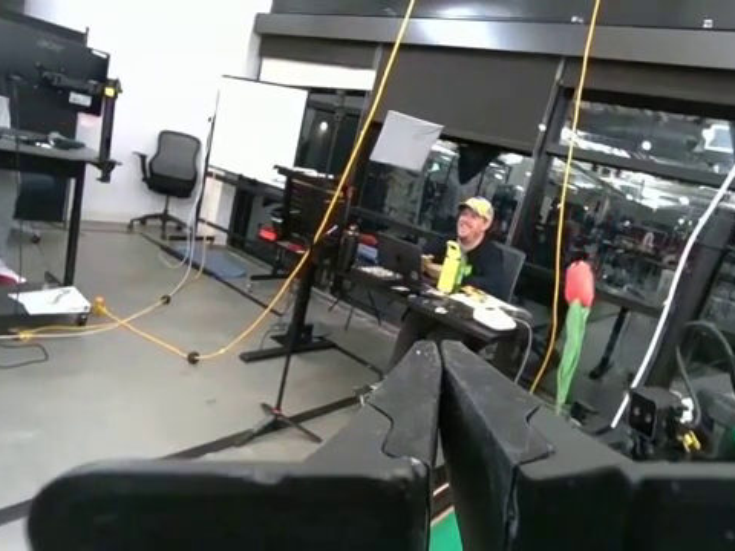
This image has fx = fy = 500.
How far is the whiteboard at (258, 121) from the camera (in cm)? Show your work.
True size ≈ 81.9 cm
Edge pixels: (248, 177), (265, 83)
Size in the image = √((265 − 248)² + (177 − 83)²) = 96 px
Depth = focal length × true size ÷ size in the image = 500 × 81.9 ÷ 96 = 426.6 cm
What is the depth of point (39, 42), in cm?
218.9
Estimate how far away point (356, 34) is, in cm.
412.3
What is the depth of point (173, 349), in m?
2.747
